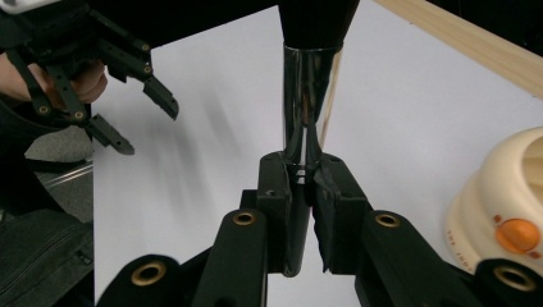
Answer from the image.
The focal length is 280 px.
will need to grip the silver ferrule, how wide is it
14 millimeters
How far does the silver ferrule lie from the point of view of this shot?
71 millimeters
